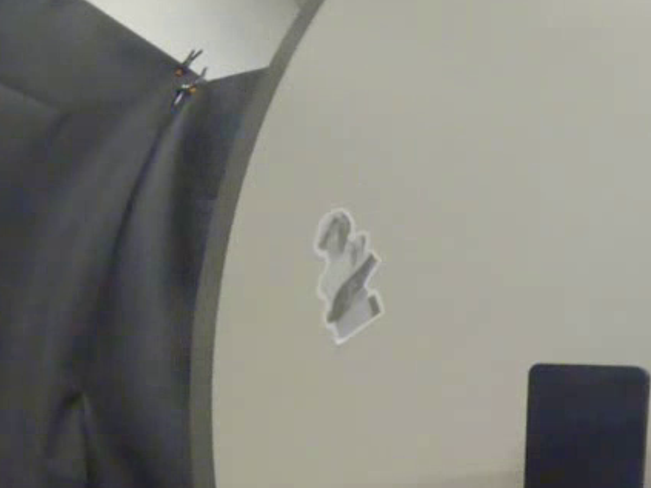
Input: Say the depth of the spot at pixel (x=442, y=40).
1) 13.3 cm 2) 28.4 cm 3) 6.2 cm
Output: 2)
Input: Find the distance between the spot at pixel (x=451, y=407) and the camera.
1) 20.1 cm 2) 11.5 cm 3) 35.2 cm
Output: 1)
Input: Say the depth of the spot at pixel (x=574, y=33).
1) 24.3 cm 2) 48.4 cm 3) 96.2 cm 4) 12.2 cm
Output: 1)
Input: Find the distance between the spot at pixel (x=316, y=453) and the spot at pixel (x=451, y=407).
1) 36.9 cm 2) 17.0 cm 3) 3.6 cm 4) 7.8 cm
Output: 4)
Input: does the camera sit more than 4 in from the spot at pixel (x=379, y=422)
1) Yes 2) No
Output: 1)
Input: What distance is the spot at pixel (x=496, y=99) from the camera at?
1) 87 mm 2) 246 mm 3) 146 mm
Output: 2)
